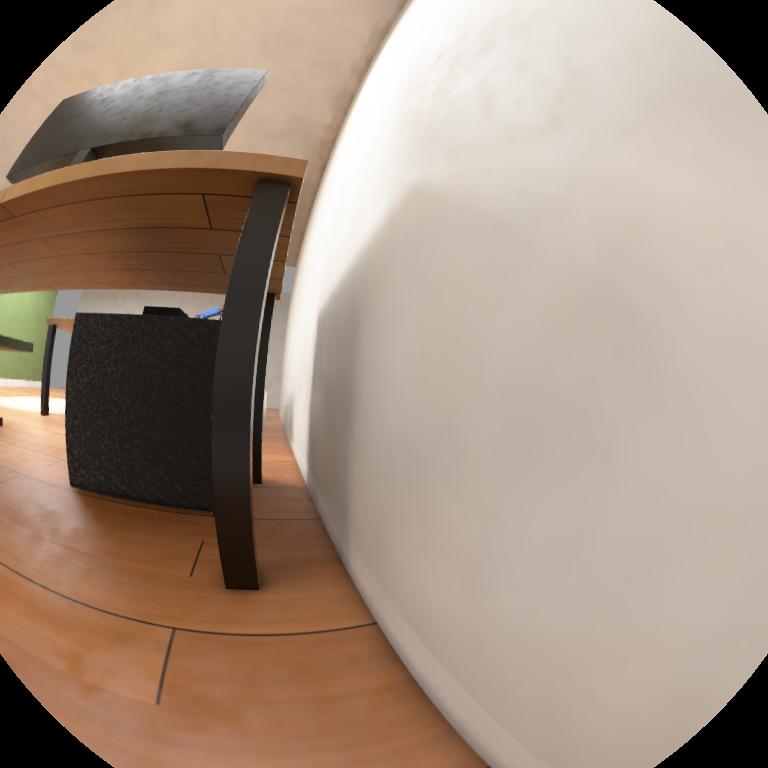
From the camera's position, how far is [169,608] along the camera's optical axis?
23.7 cm

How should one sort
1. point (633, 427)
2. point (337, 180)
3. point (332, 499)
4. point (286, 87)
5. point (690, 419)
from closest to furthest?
point (690, 419), point (633, 427), point (332, 499), point (337, 180), point (286, 87)

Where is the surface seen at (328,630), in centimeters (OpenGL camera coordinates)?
(-7.9, -35.2, -29.1)

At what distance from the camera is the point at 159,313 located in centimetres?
67.7

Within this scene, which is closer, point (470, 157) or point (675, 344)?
point (675, 344)

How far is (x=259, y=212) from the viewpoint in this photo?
1.241 ft

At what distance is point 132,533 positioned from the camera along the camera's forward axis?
1.255ft

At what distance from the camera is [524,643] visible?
0.367ft

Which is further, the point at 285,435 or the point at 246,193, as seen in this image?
the point at 285,435

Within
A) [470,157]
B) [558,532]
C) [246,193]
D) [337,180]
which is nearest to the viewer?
[558,532]

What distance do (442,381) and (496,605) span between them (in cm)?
18.9

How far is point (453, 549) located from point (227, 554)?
1.184ft

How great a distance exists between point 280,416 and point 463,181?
13.209 ft

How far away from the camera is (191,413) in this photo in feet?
2.011

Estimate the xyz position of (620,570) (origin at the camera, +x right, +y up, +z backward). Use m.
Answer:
(0.112, -0.088, -0.079)

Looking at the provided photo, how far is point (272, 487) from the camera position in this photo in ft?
2.993

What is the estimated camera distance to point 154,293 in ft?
15.956

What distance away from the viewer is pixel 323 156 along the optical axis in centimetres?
214.7

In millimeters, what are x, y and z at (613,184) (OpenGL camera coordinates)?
(125, 108, -89)

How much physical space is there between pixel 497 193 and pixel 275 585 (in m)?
0.611

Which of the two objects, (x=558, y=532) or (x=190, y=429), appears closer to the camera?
(x=558, y=532)

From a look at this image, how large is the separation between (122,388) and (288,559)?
0.616m

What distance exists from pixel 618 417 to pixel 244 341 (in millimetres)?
421
